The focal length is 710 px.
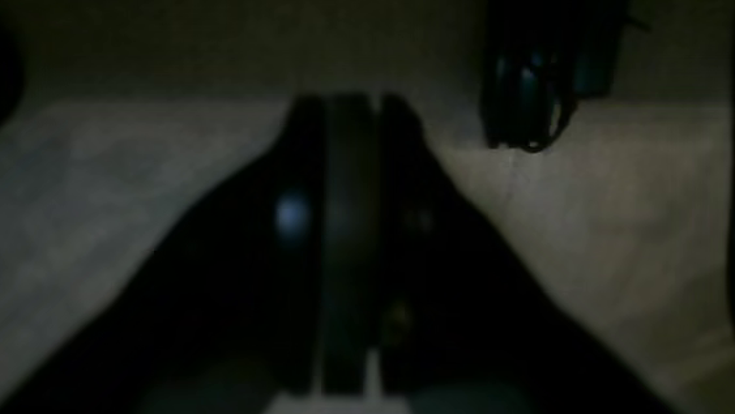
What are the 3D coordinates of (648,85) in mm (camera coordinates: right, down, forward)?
(276, -120, 709)

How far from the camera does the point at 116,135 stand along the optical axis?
769mm

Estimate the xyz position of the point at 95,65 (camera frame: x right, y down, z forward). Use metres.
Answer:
(-0.281, -0.146, 0.718)

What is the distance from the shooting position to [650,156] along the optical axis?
76.0 centimetres

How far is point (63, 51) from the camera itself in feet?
2.33

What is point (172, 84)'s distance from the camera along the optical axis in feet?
2.38

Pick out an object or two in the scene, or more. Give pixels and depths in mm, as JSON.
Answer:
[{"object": "dim floor", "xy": [112, 179], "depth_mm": 807}]

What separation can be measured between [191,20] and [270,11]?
0.264 feet

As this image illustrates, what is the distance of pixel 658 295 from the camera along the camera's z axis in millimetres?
874

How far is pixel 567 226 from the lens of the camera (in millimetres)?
819

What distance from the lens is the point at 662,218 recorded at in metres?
0.81

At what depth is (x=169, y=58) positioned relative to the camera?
2.321ft

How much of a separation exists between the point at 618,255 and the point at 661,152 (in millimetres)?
143

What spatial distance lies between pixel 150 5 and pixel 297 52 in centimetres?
14.9

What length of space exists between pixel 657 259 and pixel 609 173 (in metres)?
0.14
